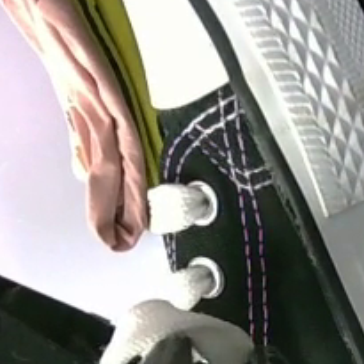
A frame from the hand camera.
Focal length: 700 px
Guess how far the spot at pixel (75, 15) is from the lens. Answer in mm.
446 mm.
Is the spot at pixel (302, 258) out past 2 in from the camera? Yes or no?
Yes.
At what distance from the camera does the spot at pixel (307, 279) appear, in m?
0.145 m.
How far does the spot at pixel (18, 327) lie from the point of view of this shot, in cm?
22.0 cm.
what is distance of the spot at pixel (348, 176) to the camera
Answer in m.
0.134 m.
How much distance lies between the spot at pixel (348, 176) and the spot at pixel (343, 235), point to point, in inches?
0.5 in.
